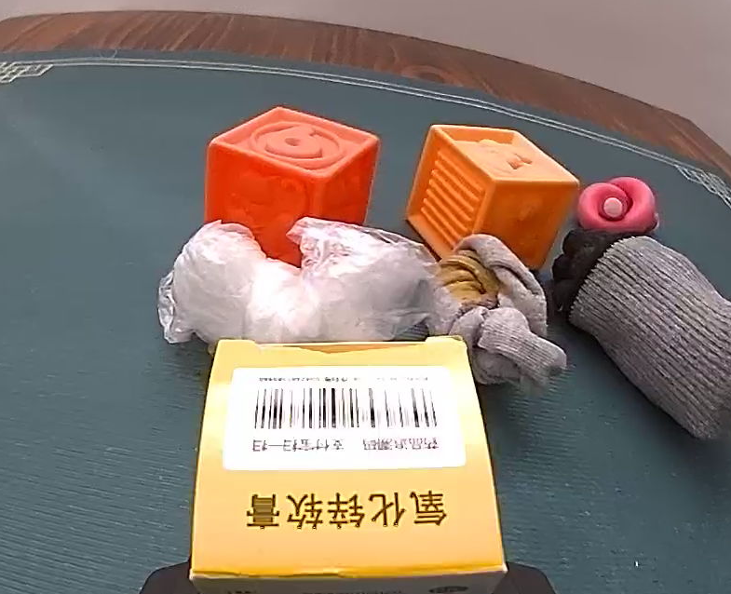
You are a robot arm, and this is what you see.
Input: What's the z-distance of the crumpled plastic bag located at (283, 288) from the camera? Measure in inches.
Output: 6.7 in
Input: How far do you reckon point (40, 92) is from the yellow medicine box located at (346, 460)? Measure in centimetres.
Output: 43.5 cm
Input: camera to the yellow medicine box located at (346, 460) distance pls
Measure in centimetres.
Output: 8.2 cm
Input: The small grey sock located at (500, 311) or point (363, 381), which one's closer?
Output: point (363, 381)
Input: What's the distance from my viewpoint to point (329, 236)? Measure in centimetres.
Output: 17.2 cm
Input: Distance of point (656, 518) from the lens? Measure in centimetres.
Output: 17.9 cm
